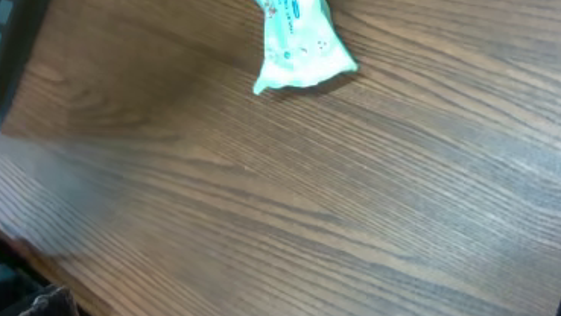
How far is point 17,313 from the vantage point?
3.27 inches

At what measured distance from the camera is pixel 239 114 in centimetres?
45.7

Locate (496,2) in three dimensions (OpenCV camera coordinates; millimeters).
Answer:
(164, -118, 358)

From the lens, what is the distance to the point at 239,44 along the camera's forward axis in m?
0.465

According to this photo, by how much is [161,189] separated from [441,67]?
0.938 ft

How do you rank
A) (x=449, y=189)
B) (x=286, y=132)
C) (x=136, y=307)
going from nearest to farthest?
1. (x=449, y=189)
2. (x=286, y=132)
3. (x=136, y=307)

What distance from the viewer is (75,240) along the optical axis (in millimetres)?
540

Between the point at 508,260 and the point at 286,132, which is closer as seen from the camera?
the point at 508,260

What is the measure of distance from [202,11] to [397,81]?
21.5cm

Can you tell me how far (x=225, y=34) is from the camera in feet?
1.553

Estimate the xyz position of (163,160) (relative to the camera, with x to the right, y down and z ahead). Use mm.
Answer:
(-114, 2, 494)

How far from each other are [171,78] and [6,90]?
0.233 meters

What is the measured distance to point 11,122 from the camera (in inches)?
24.01

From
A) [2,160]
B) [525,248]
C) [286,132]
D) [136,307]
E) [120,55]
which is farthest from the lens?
[2,160]

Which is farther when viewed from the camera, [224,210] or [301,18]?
[224,210]

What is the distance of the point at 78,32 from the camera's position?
1.872ft

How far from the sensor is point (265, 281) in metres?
0.430

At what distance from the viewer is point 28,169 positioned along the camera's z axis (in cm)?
58.7

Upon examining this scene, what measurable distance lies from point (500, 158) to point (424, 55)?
0.099 metres

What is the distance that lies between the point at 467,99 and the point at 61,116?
0.439 m

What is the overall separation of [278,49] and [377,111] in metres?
0.096

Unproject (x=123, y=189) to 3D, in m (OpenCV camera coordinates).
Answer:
(-0.158, 0.031, 0.515)

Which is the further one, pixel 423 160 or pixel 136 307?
pixel 136 307
